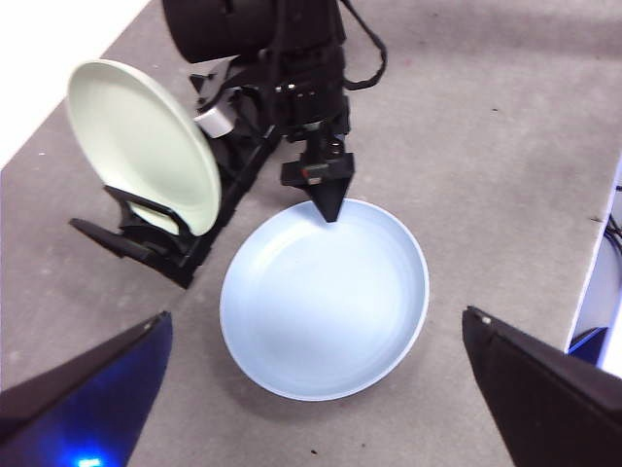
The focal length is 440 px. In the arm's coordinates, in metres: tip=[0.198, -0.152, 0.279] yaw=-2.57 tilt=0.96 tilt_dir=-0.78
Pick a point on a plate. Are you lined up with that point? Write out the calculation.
Plate: at (325, 301)
Where the gripper would land, going straight down: (422, 442)
Error right in the picture ≈ -0.076 m
Error up in the picture ≈ 0.126 m
Picture right, in the arm's axes = (cos(yaw), sin(yaw)) = (cos(-2.57), sin(-2.57)) = (-0.841, -0.541)
Picture up, in the arm's axes = (-sin(yaw), cos(yaw)) = (0.541, -0.841)
Move = error right × picture right + error up × picture up = -0.076 × (-0.841, -0.541) + 0.126 × (0.541, -0.841) = (0.132, -0.065) m
Target = tip + move = (0.198, -0.152) + (0.132, -0.065) = (0.330, -0.217) m
Distance to move = √(0.132² + (-0.065)²) = 0.147 m
Lined up (within 0.02 m)? 0.147 ≥ 0.02, so no
